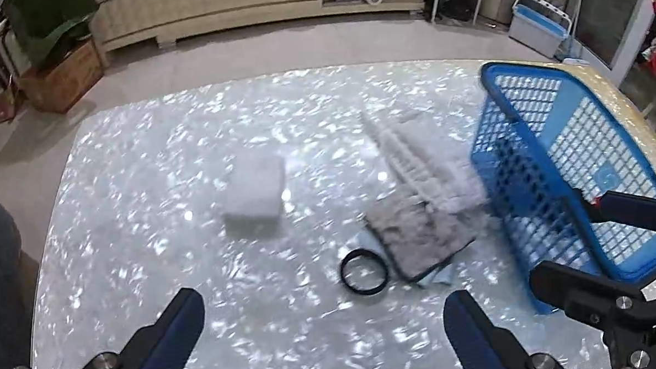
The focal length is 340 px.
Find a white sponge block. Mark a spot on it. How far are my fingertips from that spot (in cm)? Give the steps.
Where the fingertips would meet: pixel (320, 286), depth ~ 13.1 cm
White sponge block: pixel (256, 185), depth ~ 35.7 cm
Ahead = object depth - fingertip depth = 35.7 - 13.1 = 22.6 cm
Right of the fingertips ~ -6.9 cm
Down from the fingertips ~ -4.8 cm
Straight-line distance = sqrt(ahead**2 + right**2 + down**2) = sqrt(22.6**2 + (-6.9)**2 + (-4.8)**2) = 24.1 cm
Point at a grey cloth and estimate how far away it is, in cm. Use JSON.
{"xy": [421, 238], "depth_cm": 32.8}
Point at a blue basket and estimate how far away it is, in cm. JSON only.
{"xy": [547, 138], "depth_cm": 39.3}
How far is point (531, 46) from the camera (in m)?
1.569
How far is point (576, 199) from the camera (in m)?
0.208
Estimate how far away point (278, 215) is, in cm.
36.0
